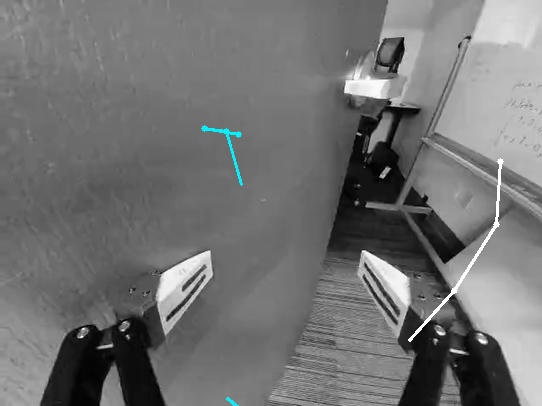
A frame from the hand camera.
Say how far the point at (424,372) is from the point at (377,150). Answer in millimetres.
about 2855 mm
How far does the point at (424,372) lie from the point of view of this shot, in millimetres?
about 84 mm
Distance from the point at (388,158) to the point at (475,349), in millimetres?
about 2566 mm
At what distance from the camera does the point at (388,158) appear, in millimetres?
about 2283 mm
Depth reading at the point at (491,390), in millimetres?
about 75 mm
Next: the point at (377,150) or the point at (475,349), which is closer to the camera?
the point at (475,349)
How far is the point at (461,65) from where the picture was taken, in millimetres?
about 1140 mm
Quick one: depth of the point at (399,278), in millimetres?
about 139 mm
